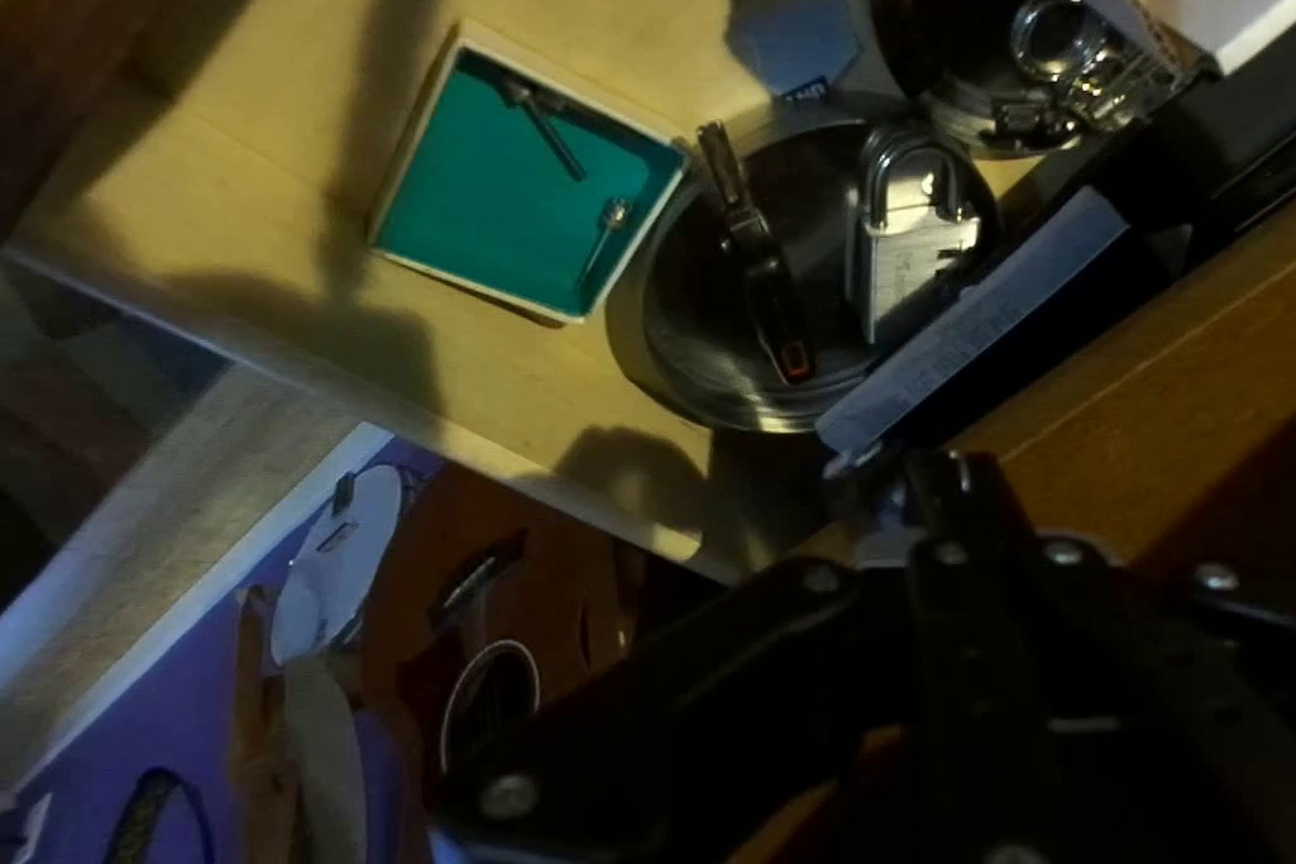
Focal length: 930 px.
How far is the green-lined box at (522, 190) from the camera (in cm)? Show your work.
Actual size ~ 7.0 cm
Opposite edges: (468, 289), (576, 93)
Apparent size = sqrt((576 - 468)**2 + (289 - 93)**2) = 224 px
Distance = focal length * actual size / apparent size = 930 * 7.0 / 224 = 29.1 cm
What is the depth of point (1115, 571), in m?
0.12
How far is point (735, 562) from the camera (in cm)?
32.8
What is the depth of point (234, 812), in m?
0.96
